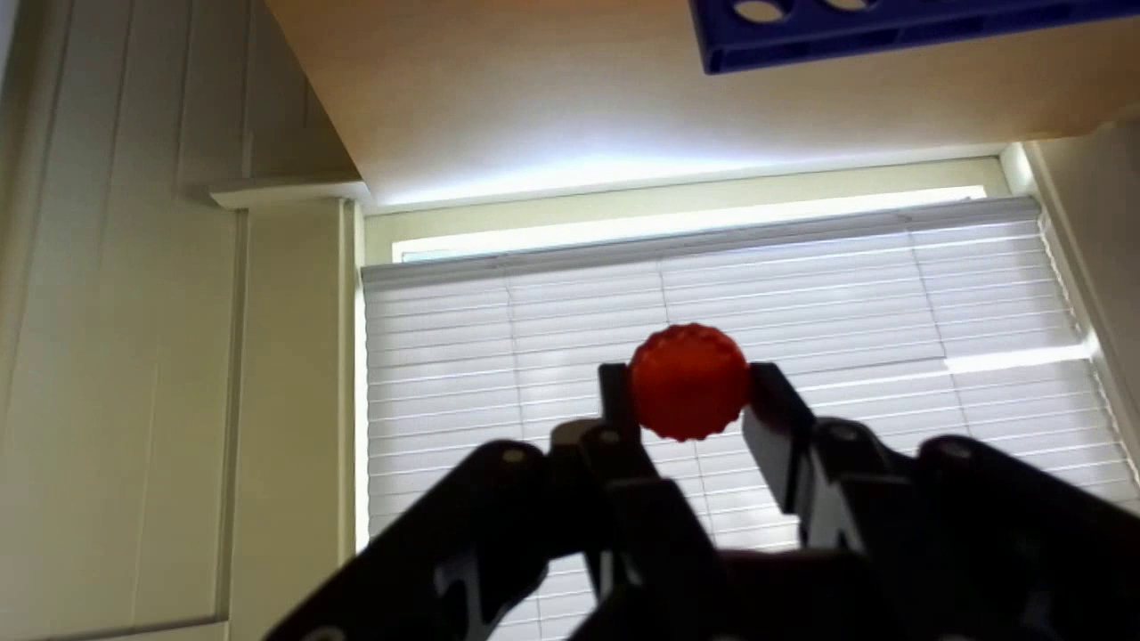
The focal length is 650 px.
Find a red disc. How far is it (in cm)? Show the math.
Pixel: (687, 366)
Opposite edges: (686, 325), (692, 437)
Apparent size = √((692 - 686)² + (437 - 325)²) = 112 px
Physical size ≈ 2.8 cm
Distance from the camera = focal length × physical size / apparent size = 650 × 2.8 / 112 = 16.2 cm
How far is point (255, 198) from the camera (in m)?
0.813
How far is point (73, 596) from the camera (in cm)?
68.9
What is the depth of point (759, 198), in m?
0.881
